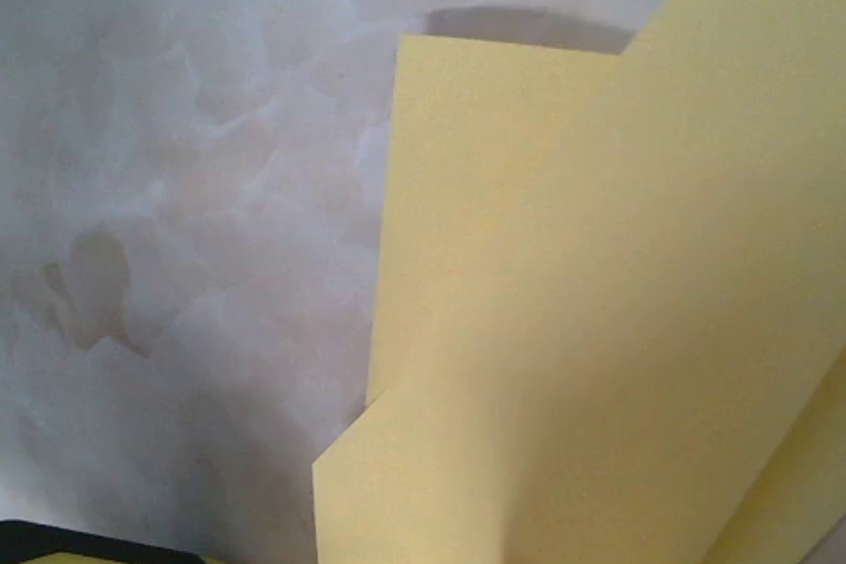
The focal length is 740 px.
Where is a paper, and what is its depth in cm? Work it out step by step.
Position in the image: (666, 292)
Edge pixels: (519, 192), (812, 387)
Apparent size = sqrt((812 - 519)^2 + (387 - 192)^2) = 352 px
Real size ≈ 4.0 cm
Depth = focal length * real size / apparent size = 740 * 4.0 / 352 = 8.4 cm
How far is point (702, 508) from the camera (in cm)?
8.2
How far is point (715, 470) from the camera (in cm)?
8.0
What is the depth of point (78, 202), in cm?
15.9
